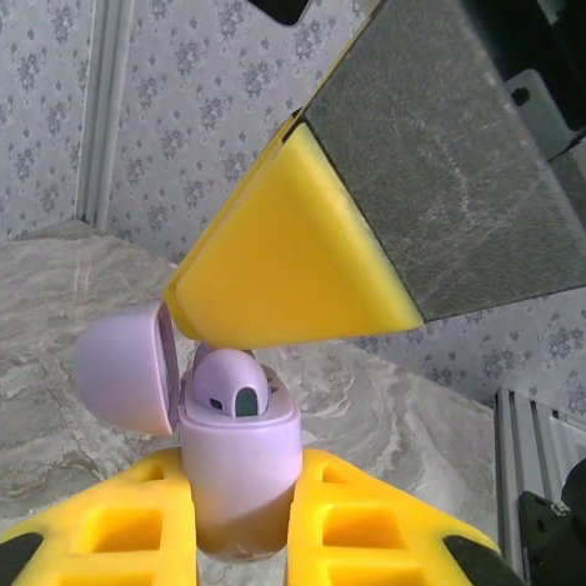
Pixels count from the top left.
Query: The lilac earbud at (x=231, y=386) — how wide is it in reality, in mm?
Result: That'd be about 12 mm.
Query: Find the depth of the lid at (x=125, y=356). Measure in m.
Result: The lid at (x=125, y=356) sits about 0.078 m away.
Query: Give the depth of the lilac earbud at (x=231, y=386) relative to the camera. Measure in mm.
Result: Its depth is about 77 mm.
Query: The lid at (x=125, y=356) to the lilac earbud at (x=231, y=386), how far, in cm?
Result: About 1.7 cm.
